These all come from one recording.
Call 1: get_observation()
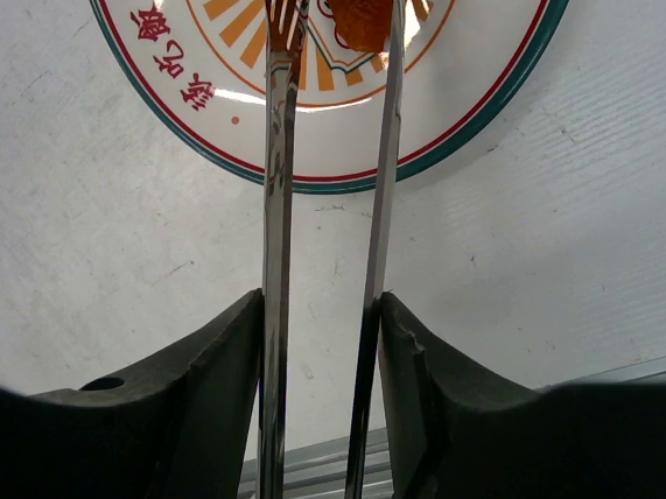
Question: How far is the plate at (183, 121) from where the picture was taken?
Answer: About 21.8 centimeters.

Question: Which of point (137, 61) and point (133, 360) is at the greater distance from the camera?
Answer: My answer is point (133, 360).

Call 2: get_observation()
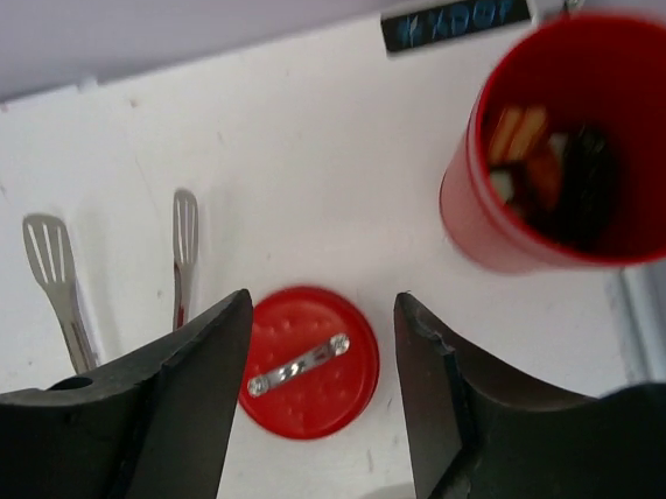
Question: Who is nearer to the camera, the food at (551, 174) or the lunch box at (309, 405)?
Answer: Going with the food.

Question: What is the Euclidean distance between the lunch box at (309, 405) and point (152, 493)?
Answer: Straight line: 25.1 centimeters.

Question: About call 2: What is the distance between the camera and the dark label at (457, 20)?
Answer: 34.6 centimeters.

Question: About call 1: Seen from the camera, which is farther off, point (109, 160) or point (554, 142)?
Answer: Looks like point (109, 160).

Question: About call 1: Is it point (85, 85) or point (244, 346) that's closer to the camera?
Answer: That would be point (244, 346).

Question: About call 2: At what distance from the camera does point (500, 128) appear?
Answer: The depth is 26.3 centimeters.

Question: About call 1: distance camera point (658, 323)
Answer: 20.9 centimeters, roughly.

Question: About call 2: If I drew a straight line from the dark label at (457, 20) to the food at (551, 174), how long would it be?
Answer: Roughly 15.3 centimeters.

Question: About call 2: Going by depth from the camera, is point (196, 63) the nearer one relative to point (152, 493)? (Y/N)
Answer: N.

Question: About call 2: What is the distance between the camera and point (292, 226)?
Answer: Approximately 35.1 centimeters.

